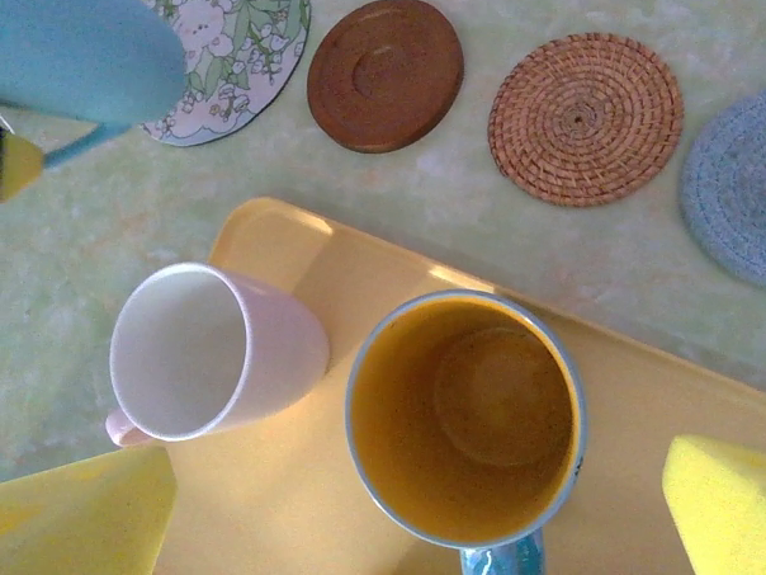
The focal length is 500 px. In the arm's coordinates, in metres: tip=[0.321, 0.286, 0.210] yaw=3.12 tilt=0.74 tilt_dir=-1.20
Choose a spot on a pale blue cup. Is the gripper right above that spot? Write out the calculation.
Pale blue cup: pixel (76, 42)
Spot straight below the gripper: (532, 414)
Offset right in the picture ~ -0.175 m
Offset up in the picture ~ 0.171 m
Picture right, in the arm's axes = (cos(yaw), sin(yaw)) = (cos(3.12), sin(3.12)) = (-1.000, 0.022)
Picture up, in the arm's axes = (-sin(yaw), cos(yaw)) = (-0.022, -1.000)
Move = offset right * picture right + offset up * picture up = -0.175 * (-1.000, 0.022) + 0.171 * (-0.022, -1.000) = (0.171, -0.175) m
Goal = tip + move = (0.321, 0.286) + (0.171, -0.175) = (0.492, 0.111) m
Length of the move = sqrt(0.171**2 + (-0.175)**2) = 0.245 m
Lined up (within 0.02 m)? 0.245 >= 0.02, so no
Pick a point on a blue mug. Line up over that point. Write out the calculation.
Blue mug: pixel (463, 416)
Spot straight below the gripper: (532, 414)
Offset right in the picture ~ -0.038 m
Offset up in the picture ~ -0.001 m
Picture right, in the arm's axes = (cos(yaw), sin(yaw)) = (cos(3.12), sin(3.12)) = (-1.000, 0.022)
Picture up, in the arm's axes = (-sin(yaw), cos(yaw)) = (-0.022, -1.000)
Move = offset right * picture right + offset up * picture up = -0.038 * (-1.000, 0.022) + (-0.001) * (-0.022, -1.000) = (0.038, 0.000) m
Goal = tip + move = (0.321, 0.286) + (0.038, 0.000) = (0.359, 0.286) m
Length of the move = sqrt(0.038**2 + 0.000**2) = 0.038 m
Lined up to begin with (within 0.02 m)? 0.038 >= 0.02, so no
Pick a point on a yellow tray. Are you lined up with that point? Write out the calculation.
Yellow tray: pixel (268, 239)
Spot straight below the gripper: (532, 414)
Offset right in the picture ~ -0.171 m
Offset up in the picture ~ 0.117 m
Picture right, in the arm's axes = (cos(yaw), sin(yaw)) = (cos(3.12), sin(3.12)) = (-1.000, 0.022)
Picture up, in the arm's axes = (-sin(yaw), cos(yaw)) = (-0.022, -1.000)
Move = offset right * picture right + offset up * picture up = -0.171 * (-1.000, 0.022) + 0.117 * (-0.022, -1.000) = (0.168, -0.121) m
Goal = tip + move = (0.321, 0.286) + (0.168, -0.121) = (0.489, 0.165) m
Length of the move = sqrt(0.168**2 + (-0.121)**2) = 0.207 m
Lined up (within 0.02 m)? 0.207 >= 0.02, so no
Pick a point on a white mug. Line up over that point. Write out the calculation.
White mug: pixel (190, 353)
Spot straight below the gripper: (532, 414)
Offset right in the picture ~ -0.176 m
Offset up in the picture ~ 0.035 m
Picture right, in the arm's axes = (cos(yaw), sin(yaw)) = (cos(3.12), sin(3.12)) = (-1.000, 0.022)
Picture up, in the arm's axes = (-sin(yaw), cos(yaw)) = (-0.022, -1.000)
Move = offset right * picture right + offset up * picture up = -0.176 * (-1.000, 0.022) + 0.035 * (-0.022, -1.000) = (0.175, -0.039) m
Goal = tip + move = (0.321, 0.286) + (0.175, -0.039) = (0.496, 0.247) m
Length of the move = sqrt(0.175**2 + (-0.039)**2) = 0.179 m
Lined up to begin with (within 0.02 m)? 0.179 >= 0.02, so no
